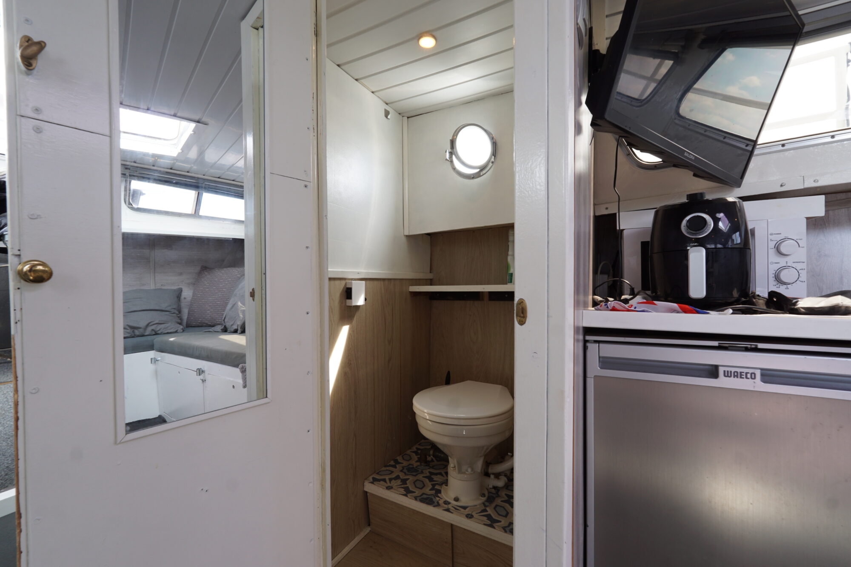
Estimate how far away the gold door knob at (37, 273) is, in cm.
51.3
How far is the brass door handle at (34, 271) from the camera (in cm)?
51.3
